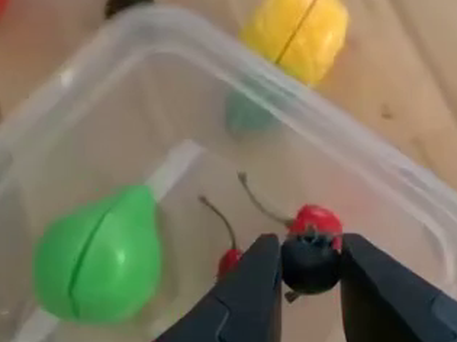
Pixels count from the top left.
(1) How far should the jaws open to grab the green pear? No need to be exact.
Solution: ~5 centimeters
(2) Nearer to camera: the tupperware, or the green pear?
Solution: The green pear
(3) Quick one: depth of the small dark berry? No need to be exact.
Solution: ~10 centimeters
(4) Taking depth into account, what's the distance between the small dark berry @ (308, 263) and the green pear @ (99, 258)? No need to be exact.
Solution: ~12 centimeters
